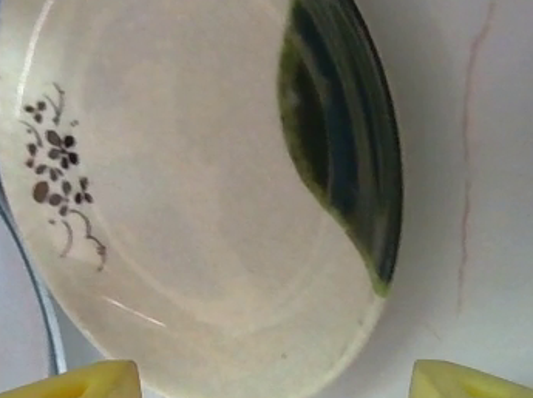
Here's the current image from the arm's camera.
- Is the distance from the gripper's pointing line to the cream plate seen at (193, 128) more than 1 centimeter?
a) Yes b) No
- a
- fingertips past the cream plate seen at (193, 128) after moving the gripper 20 centimeters forward?
a) No b) Yes
- b
